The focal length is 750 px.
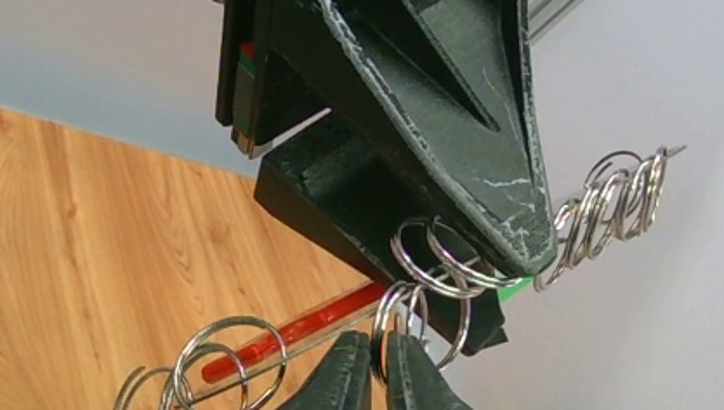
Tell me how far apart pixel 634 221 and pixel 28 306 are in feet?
1.760

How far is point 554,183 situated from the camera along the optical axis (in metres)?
0.910

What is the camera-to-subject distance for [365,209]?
0.198 meters

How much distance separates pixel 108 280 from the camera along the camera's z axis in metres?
0.670

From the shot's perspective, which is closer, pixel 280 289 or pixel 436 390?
pixel 436 390

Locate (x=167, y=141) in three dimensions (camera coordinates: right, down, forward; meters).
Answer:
(-0.231, -0.074, 0.904)

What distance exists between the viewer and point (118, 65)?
793 millimetres

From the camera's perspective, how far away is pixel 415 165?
16.0cm

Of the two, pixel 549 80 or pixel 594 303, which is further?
pixel 549 80

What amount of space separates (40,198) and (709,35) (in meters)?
0.715

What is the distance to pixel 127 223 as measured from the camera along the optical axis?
73.4 cm

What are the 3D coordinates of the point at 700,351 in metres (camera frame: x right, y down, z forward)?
(0.358, 0.155, 0.765)

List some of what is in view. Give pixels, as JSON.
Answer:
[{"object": "small ring", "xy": [431, 284]}]

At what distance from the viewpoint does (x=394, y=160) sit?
164mm

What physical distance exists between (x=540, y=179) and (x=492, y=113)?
0.066 ft

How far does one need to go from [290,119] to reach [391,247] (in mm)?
47

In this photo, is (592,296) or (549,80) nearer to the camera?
(592,296)

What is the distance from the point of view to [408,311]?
0.533ft
